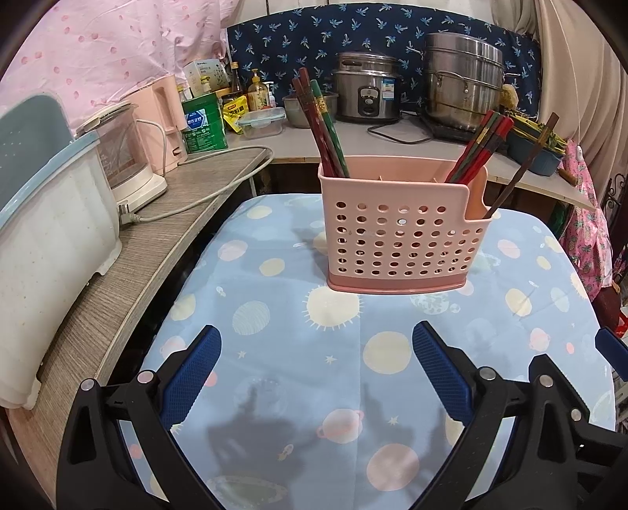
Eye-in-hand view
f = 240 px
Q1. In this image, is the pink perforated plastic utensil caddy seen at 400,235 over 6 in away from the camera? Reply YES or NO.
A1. YES.

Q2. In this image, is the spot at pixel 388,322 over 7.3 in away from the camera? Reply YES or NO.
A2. YES.

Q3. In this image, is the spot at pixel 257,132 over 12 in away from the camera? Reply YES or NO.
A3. YES.

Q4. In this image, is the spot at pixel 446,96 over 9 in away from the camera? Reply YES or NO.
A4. YES.

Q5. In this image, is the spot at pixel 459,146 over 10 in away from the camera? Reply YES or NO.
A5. YES.

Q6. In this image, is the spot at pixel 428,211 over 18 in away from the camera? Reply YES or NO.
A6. NO.

